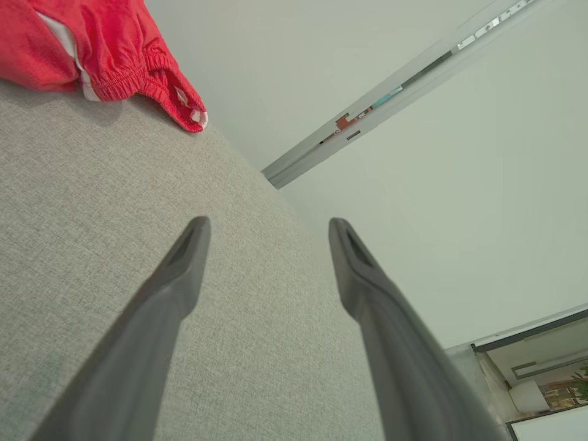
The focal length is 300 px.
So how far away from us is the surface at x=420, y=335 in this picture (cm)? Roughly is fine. 7
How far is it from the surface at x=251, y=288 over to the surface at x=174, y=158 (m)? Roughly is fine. 0.15
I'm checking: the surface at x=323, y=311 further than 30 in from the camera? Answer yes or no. no
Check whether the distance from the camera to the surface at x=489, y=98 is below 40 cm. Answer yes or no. no
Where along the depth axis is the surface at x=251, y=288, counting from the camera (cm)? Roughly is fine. 29
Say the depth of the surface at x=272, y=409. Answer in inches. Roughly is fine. 9
